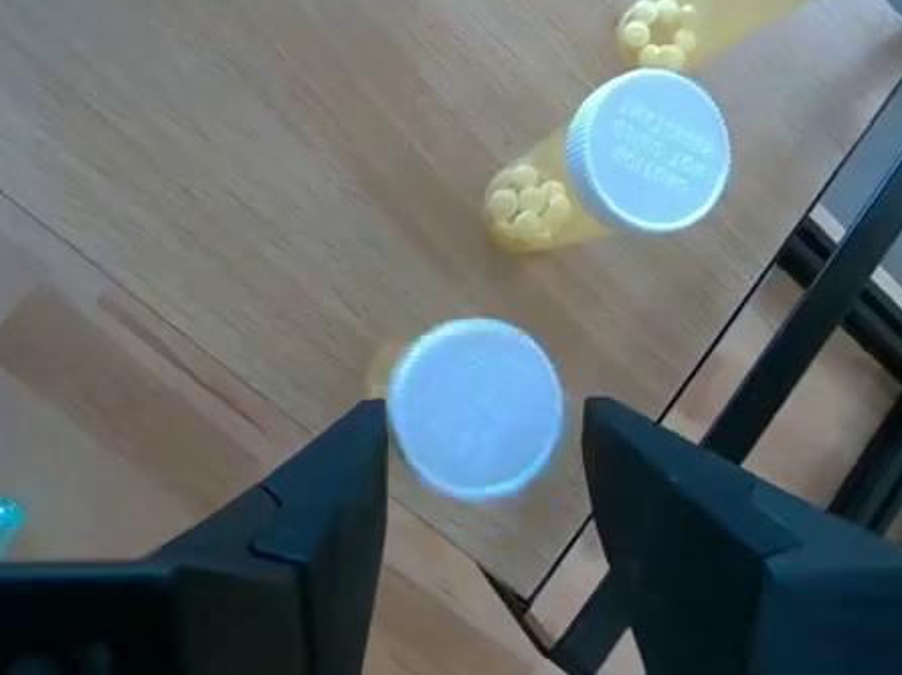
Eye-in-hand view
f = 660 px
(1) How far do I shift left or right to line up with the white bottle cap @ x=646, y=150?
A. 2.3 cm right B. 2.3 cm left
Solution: A.
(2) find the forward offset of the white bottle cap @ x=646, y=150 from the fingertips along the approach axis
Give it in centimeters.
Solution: 0.9 cm
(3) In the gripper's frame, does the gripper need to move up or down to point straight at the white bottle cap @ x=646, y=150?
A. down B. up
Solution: B.
